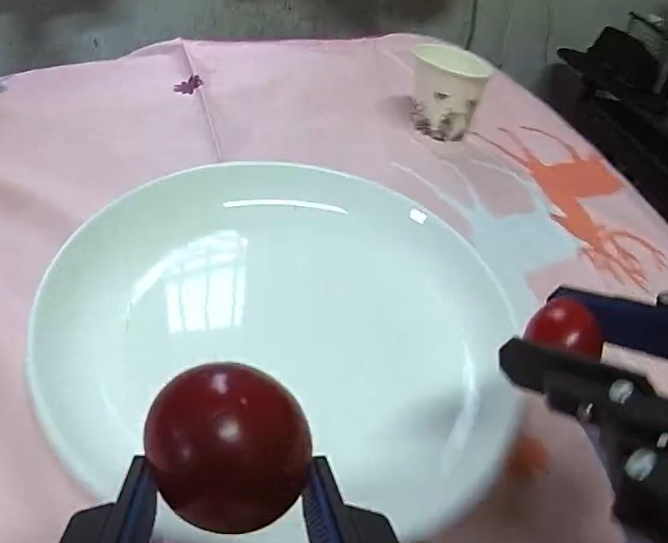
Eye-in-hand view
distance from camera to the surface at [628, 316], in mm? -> 158 millimetres
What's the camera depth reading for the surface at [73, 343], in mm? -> 227 millimetres
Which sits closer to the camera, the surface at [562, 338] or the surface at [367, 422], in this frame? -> the surface at [562, 338]
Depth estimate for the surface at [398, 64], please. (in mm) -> 571 millimetres
